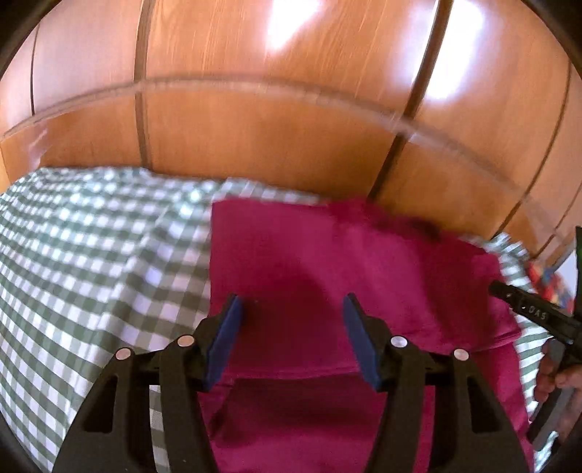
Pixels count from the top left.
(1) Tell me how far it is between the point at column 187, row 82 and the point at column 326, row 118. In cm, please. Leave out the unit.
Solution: 21.0
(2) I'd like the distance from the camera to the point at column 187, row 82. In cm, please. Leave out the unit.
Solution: 23.3
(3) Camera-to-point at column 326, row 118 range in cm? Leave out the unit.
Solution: 27.6
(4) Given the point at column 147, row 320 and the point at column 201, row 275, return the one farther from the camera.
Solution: point at column 201, row 275
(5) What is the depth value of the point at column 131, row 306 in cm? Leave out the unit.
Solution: 14.5
